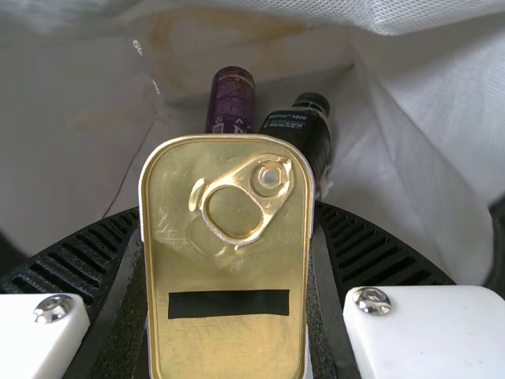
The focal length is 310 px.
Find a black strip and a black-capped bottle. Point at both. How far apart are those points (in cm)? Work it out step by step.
Black strip: pixel (260, 302), depth ≈ 10.0 cm
Black-capped bottle: pixel (301, 124), depth ≈ 28.5 cm
Difference across the image ≈ 10.5 cm
Depth difference = 28.5 - 10.0 = 18.5 cm
Total distance = √(difference across the image² + depth difference²) = √(10.5² + 18.5²) = 21.3 cm
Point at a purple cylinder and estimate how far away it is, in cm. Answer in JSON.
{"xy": [230, 114], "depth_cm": 33.5}
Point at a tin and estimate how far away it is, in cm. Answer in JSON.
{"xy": [226, 199], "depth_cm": 9.6}
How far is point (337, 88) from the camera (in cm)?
41.5
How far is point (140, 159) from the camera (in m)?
0.304
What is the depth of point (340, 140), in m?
0.352
